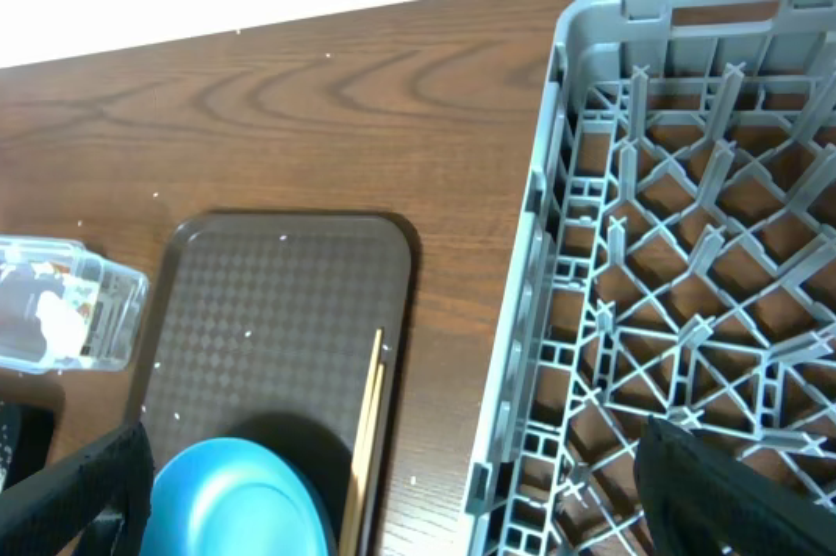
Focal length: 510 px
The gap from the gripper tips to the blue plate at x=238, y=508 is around 428 mm.
